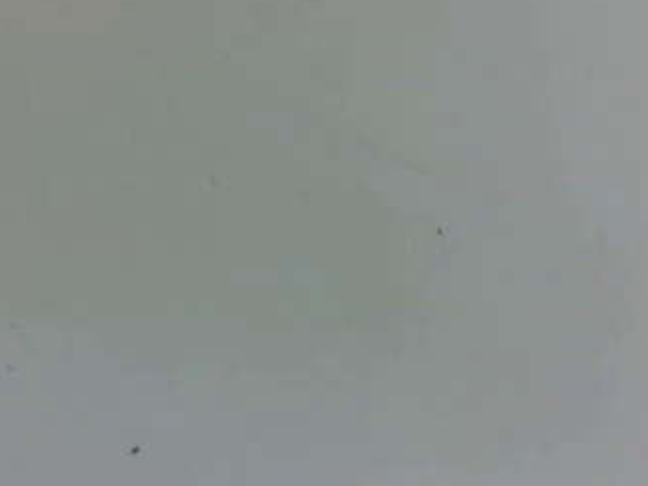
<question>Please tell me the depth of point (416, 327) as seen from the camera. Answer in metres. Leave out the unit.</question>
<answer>0.361</answer>
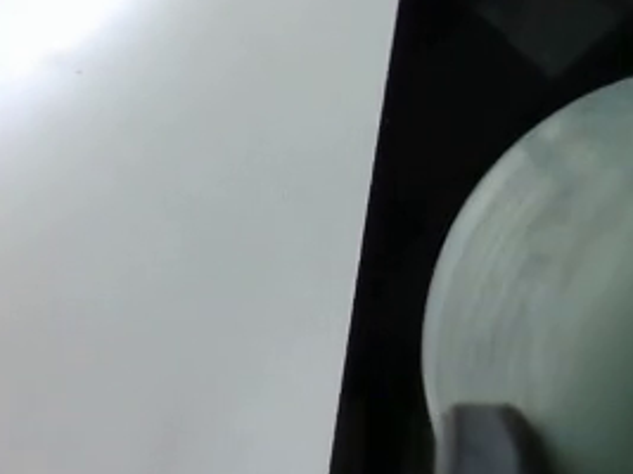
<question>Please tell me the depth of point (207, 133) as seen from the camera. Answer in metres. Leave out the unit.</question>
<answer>0.761</answer>
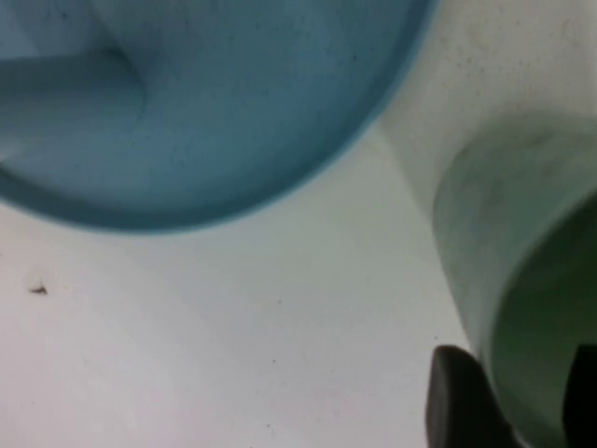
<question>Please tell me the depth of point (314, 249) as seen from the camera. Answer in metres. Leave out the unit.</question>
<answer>0.201</answer>
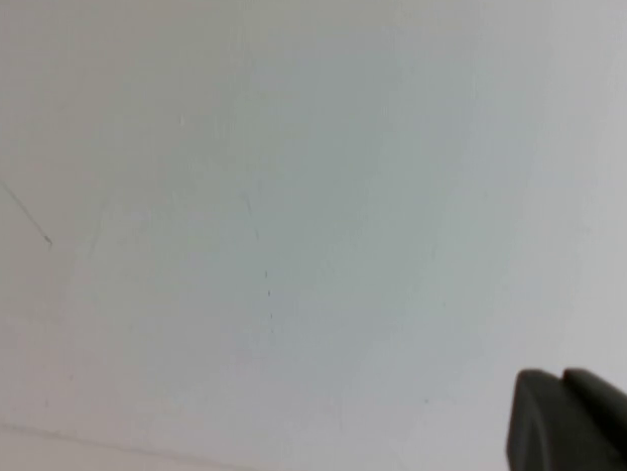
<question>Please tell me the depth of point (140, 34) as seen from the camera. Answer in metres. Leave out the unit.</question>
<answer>0.503</answer>
